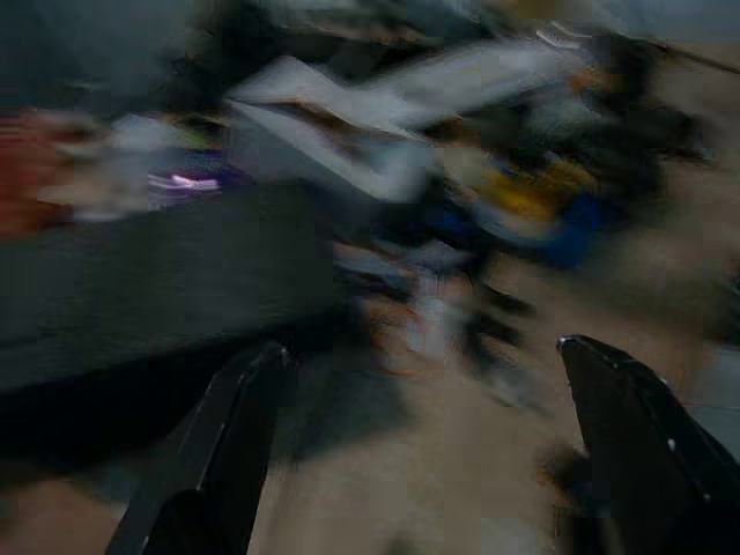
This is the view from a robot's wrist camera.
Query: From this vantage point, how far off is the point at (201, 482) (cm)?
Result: Approximately 6.3 cm.
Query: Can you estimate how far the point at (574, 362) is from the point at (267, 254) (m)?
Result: Approximately 0.142 m.
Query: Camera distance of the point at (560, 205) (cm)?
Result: Approximately 30.6 cm.
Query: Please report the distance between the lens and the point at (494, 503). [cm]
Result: Approximately 17.3 cm.
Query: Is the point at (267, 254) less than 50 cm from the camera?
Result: Yes.
